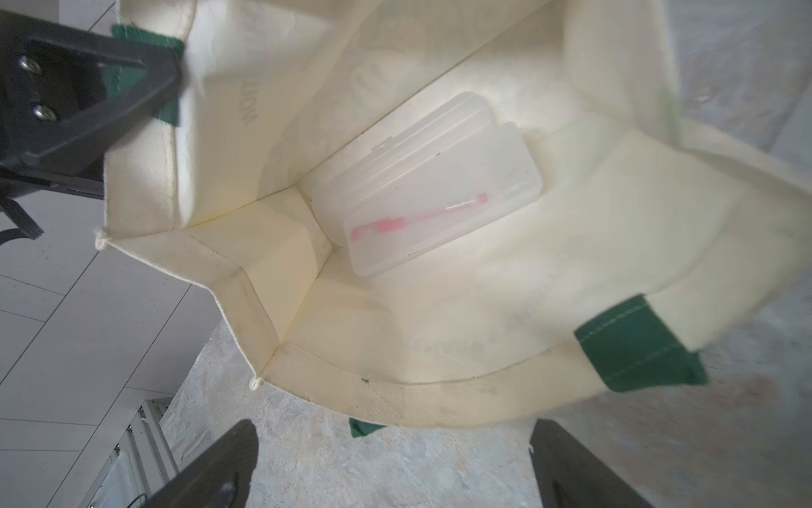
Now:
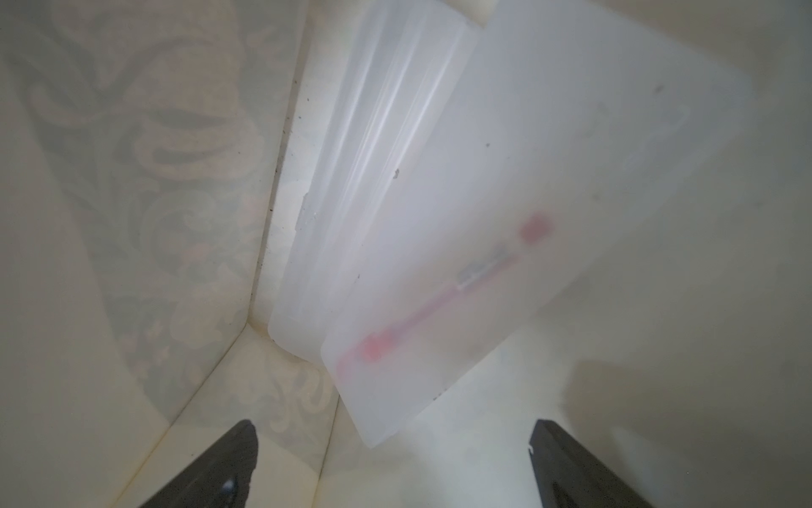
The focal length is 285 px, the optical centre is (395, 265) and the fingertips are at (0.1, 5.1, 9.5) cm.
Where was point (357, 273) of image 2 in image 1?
[397, 186]
